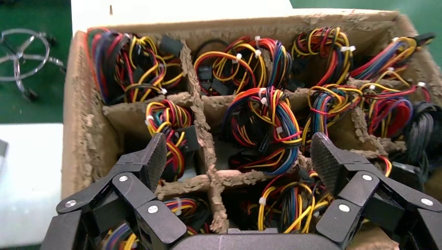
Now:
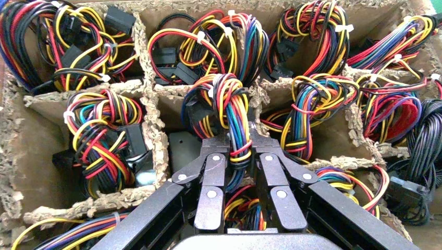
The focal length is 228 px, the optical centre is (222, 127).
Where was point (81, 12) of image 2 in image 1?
[144, 41]
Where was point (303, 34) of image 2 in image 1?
[314, 53]
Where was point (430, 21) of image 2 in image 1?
[414, 41]
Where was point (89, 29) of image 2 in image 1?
[148, 53]
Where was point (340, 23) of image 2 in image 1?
[345, 44]
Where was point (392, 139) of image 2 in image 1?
[391, 136]
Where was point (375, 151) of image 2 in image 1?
[378, 144]
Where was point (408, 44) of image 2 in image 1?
[398, 59]
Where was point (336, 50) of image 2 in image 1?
[342, 65]
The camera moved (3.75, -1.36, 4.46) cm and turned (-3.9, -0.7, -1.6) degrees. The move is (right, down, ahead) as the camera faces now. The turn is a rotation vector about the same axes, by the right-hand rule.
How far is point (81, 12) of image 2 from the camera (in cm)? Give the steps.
Same point in image 1: (144, 41)
Lens distortion: small
Corrected for the turn = (144, 41) rotated by (3.9, 0.7, 1.6) degrees = (148, 21)
Parallax in x = 148 - 81 = 67 px
Pixels from centre = 148 - 222 = -74 px
Depth = (focal length × move right - pixels from centre × move ahead) / parallax = (228 × 3.75 - (-74) × 4.46) / 67 = (855 - (-330.04)) / 67 = 1185.04 / 67 = 17.7 cm
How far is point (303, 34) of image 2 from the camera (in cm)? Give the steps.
Same point in image 1: (314, 53)
Lens distortion: small
Corrected for the turn = (314, 53) rotated by (3.9, 0.7, 1.6) degrees = (322, 38)
Parallax in x = 322 - 303 = 19 px
Pixels from centre = 322 - 222 = 100 px
Depth = (focal length × move right - pixels from centre × move ahead) / parallax = (228 × 3.75 - 100 × 4.46) / 19 = (855 - 446) / 19 = 409 / 19 = 21.5 cm
